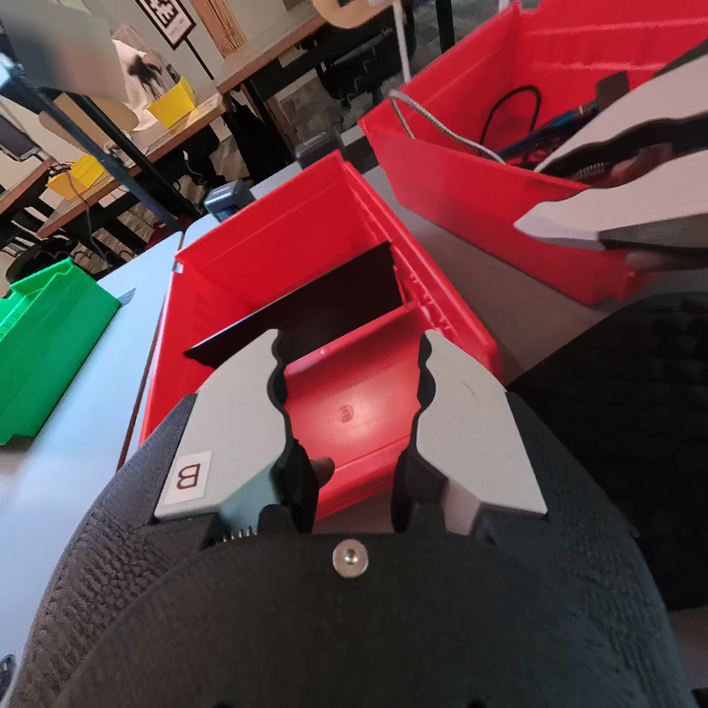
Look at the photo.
depth of the black divider at x=306, y=306
Use centimetres. Just the number.

25.8

distance the black divider at x=306, y=306 and the green bin at x=46, y=344
Use centimetres. Just the number.

48.1

Could you figure out which of the green bin at x=46, y=344 and the surface at x=428, y=183 is farther away?

green bin at x=46, y=344

Is the surface at x=333, y=454 less than 30 centimeters away from where the picture was taken? Answer yes or no.

Yes

camera to the surface at x=335, y=521 distance pls
Use centimetres. Just the number.

21.8

